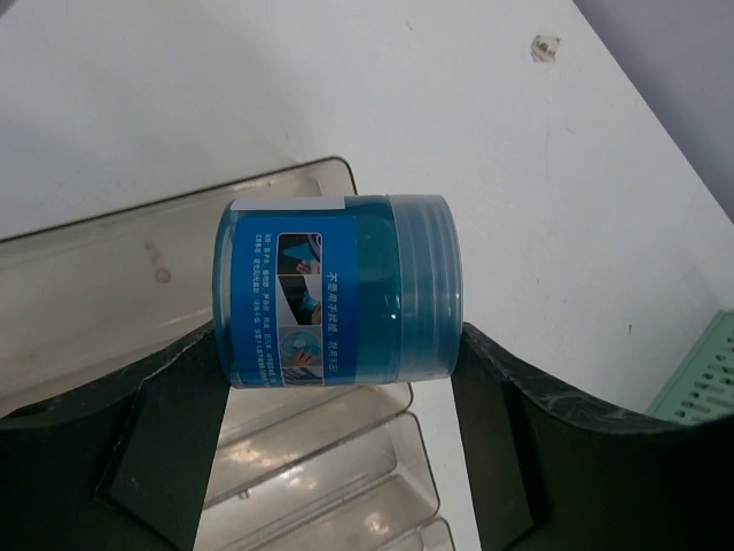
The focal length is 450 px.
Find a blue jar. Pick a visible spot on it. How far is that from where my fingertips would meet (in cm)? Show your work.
Where the fingertips would meet: pixel (342, 330), depth: about 14.9 cm
Blue jar: pixel (337, 289), depth: about 12.1 cm
Ahead = object depth - fingertip depth = 12.1 - 14.9 = -2.8 cm
Right of the fingertips: about 0.0 cm
Down from the fingertips: about -1.4 cm
Straight-line distance = sqrt(ahead^2 + right^2 + down^2) = sqrt((-2.8)^2 + 0.0^2 + (-1.4)^2) = 3.1 cm
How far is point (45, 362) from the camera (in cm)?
25.7
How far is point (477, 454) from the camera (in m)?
0.113
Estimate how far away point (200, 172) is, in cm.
27.9
